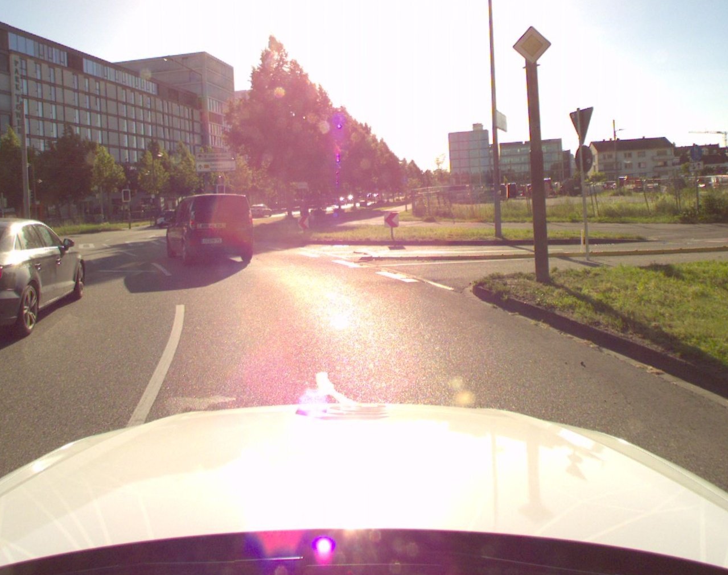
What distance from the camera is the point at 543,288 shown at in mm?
8081

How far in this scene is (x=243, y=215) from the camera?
1336cm

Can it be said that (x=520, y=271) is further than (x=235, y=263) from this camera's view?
No

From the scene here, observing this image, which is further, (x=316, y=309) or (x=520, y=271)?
(x=520, y=271)

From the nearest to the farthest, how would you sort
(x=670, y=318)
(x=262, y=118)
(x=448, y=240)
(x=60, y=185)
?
1. (x=670, y=318)
2. (x=448, y=240)
3. (x=262, y=118)
4. (x=60, y=185)

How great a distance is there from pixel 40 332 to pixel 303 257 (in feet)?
28.7

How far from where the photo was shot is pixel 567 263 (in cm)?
1176

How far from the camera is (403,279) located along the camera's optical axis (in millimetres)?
10476

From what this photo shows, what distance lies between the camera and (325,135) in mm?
40856

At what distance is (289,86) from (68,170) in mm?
40784

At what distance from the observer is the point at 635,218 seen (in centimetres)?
2259

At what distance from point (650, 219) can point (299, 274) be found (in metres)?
16.1

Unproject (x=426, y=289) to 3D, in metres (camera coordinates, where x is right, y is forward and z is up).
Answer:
(1.00, 9.28, 0.00)

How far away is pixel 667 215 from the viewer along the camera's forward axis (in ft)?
71.2

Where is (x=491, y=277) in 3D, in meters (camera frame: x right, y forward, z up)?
(2.04, 9.22, 0.20)

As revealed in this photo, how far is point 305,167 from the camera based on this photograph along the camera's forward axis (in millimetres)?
40346

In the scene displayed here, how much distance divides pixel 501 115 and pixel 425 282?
9980mm

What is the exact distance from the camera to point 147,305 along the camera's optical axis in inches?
330

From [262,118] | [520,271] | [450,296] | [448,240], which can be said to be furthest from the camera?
[262,118]

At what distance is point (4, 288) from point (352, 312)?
13.4 feet

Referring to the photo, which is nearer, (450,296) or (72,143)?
(450,296)

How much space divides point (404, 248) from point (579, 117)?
6.87 meters

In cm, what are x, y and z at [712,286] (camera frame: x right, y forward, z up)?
(437, 734, 5)
